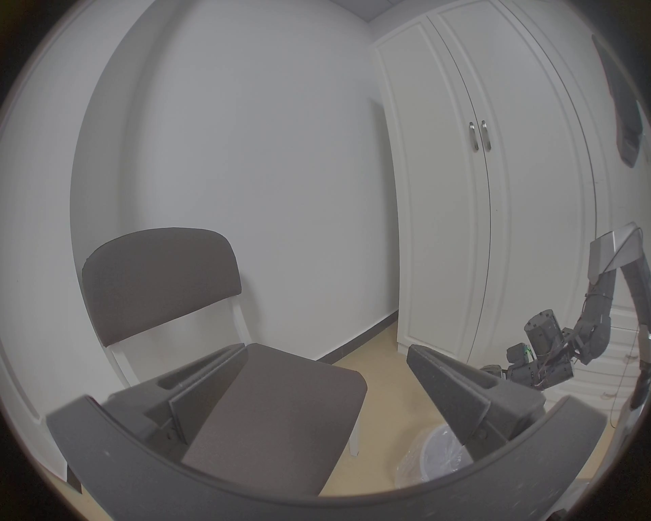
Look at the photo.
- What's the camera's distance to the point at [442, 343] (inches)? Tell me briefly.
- About 26.8 in from the camera.
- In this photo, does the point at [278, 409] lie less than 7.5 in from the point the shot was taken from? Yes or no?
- no
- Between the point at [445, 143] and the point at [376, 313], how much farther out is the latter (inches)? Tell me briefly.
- Looks like 23.2 in.
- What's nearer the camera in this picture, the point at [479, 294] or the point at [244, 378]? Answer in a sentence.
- The point at [244, 378] is nearer.
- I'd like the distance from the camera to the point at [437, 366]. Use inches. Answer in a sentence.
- The camera is 2.4 in from the point at [437, 366].
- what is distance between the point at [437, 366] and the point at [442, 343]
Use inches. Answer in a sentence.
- That's roughly 34.3 in.
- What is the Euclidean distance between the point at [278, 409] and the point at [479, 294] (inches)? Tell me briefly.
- 29.3 in
